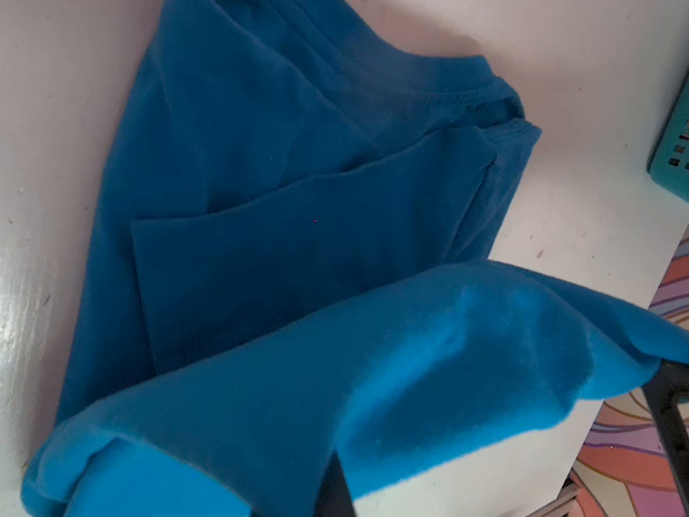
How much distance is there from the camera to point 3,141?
136 mm

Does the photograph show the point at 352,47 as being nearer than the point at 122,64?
No

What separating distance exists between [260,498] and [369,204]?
0.15 m

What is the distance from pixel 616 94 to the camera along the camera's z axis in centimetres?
36.9

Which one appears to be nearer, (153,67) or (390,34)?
(153,67)

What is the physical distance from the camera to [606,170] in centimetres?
41.0

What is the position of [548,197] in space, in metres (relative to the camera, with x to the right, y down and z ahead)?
(0.147, -0.044, 0.367)

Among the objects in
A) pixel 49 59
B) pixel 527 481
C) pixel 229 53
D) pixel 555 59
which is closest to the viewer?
pixel 49 59

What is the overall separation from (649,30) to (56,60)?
0.40 m

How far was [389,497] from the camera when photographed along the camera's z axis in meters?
0.40

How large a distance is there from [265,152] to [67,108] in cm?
6.8

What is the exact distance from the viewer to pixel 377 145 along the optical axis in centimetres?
21.5

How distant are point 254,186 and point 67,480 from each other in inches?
4.44

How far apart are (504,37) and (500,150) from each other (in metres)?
0.06

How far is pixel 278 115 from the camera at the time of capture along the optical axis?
174mm

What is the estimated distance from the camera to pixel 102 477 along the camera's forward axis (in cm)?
15.9

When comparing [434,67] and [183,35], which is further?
[434,67]

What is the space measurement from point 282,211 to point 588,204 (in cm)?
31.6

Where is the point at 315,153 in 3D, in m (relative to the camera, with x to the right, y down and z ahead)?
(-0.012, -0.041, 0.192)

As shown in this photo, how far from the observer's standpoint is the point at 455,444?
12.6 cm

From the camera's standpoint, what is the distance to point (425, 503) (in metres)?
0.45

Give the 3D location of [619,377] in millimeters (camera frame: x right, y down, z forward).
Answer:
(109, 43, 213)

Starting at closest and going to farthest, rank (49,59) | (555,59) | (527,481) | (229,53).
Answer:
(49,59) < (229,53) < (555,59) < (527,481)
